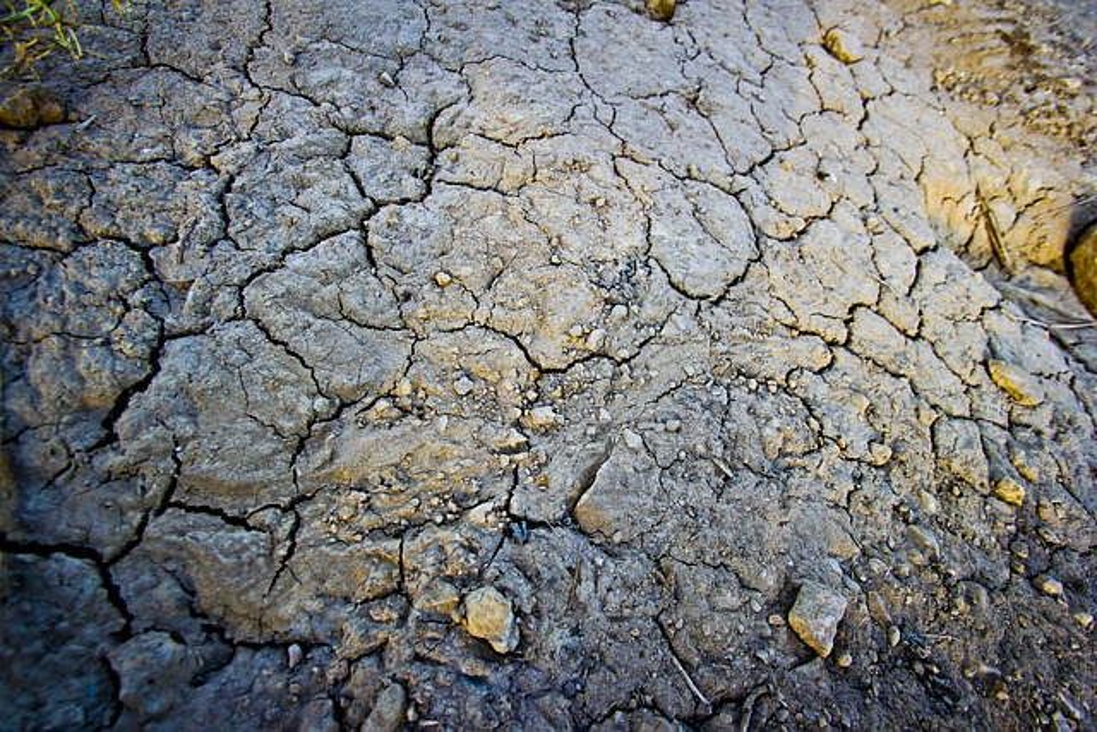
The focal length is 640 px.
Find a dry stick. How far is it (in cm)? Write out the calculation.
Position in the image: (993, 232)
Opposite edges: (977, 189), (1008, 273)
Size in pixels = √((1008 − 977)² + (273 − 189)²) = 90 px
True size ≈ 10.0 cm
Distance from the camera = focal length × true size ÷ size in pixels = 640 × 10.0 ÷ 90 = 71.1 cm
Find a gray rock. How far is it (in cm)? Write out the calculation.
Position in the image: (816, 616)
Opposite edges: (815, 583), (821, 655)
Size in pixels = √((821 − 815)² + (655 − 583)²) = 72 px
True size ≈ 4.9 cm
Distance from the camera = focal length × true size ÷ size in pixels = 640 × 4.9 ÷ 72 = 43.6 cm
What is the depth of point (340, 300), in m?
0.496
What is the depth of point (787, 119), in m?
0.692
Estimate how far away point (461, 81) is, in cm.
60.9
